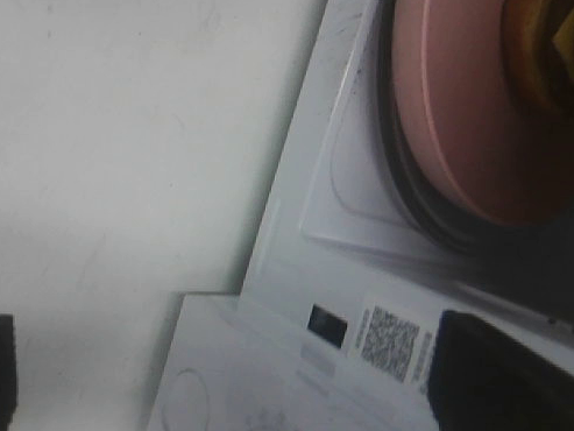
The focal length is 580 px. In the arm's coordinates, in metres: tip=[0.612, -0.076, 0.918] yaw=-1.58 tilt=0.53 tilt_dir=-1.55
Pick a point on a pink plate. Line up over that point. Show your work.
Pink plate: at (512, 171)
Where the gripper would land: (23, 162)
Gap right in the image ~ 0.237 m
Gap up in the image ~ -0.017 m
Image right, in the arm's axes = (cos(yaw), sin(yaw)) = (cos(-1.58), sin(-1.58)) = (-0.009, -1.000)
Image up, in the arm's axes = (-sin(yaw), cos(yaw)) = (1.000, -0.009)
Move = gap right * image right + gap up * image up = 0.237 * (-0.009, -1.000) + (-0.017) * (1.000, -0.009) = (-0.019, -0.237) m
New position = tip + move = (0.612, -0.076) + (-0.019, -0.237) = (0.593, -0.313) m
Distance to move = sqrt((-0.019)**2 + (-0.237)**2) = 0.238 m
Lined up already (within 0.02 m)? 0.238 >= 0.02, so no
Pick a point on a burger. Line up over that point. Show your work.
Burger: at (548, 16)
Where the gripper would land: (23, 162)
Gap right in the image ~ 0.234 m
Gap up in the image ~ 0.063 m
Image right, in the arm's axes = (cos(yaw), sin(yaw)) = (cos(-1.58), sin(-1.58)) = (-0.009, -1.000)
Image up, in the arm's axes = (-sin(yaw), cos(yaw)) = (1.000, -0.009)
Move = gap right * image right + gap up * image up = 0.234 * (-0.009, -1.000) + 0.063 * (1.000, -0.009) = (0.061, -0.235) m
New position = tip + move = (0.612, -0.076) + (0.061, -0.235) = (0.673, -0.311) m
Distance to move = sqrt(0.061**2 + (-0.235)**2) = 0.243 m
Lined up already (within 0.02 m)? 0.243 >= 0.02, so no
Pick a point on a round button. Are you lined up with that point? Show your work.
Round button: at (186, 404)
Where the gripper would land: (23, 162)
Gap right in the image ~ 0.051 m
Gap up in the image ~ -0.111 m
Image right, in the arm's axes = (cos(yaw), sin(yaw)) = (cos(-1.58), sin(-1.58)) = (-0.009, -1.000)
Image up, in the arm's axes = (-sin(yaw), cos(yaw)) = (1.000, -0.009)
Move = gap right * image right + gap up * image up = 0.051 * (-0.009, -1.000) + (-0.111) * (1.000, -0.009) = (-0.111, -0.050) m
New position = tip + move = (0.612, -0.076) + (-0.111, -0.050) = (0.501, -0.126) m
Distance to move = sqrt((-0.111)**2 + (-0.050)**2) = 0.122 m
Lined up (within 0.02 m)? 0.122 >= 0.02, so no
